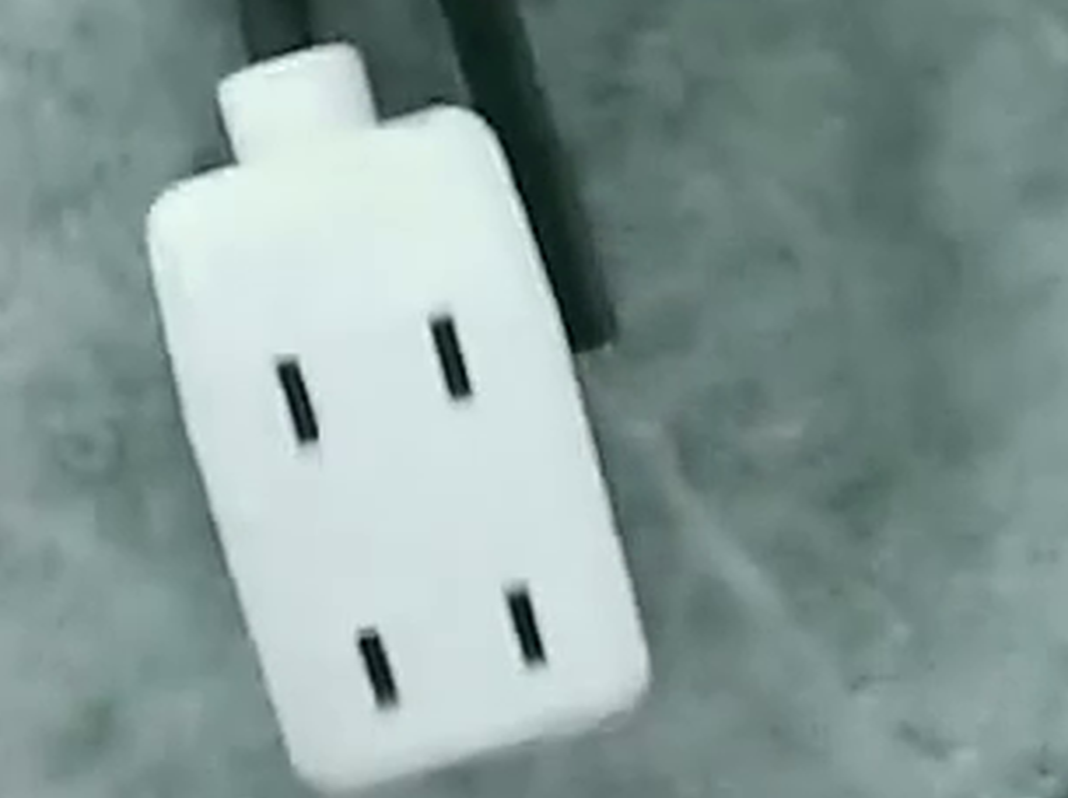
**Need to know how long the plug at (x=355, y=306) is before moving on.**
5.7 centimetres

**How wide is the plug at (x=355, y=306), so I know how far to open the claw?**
3.0 centimetres

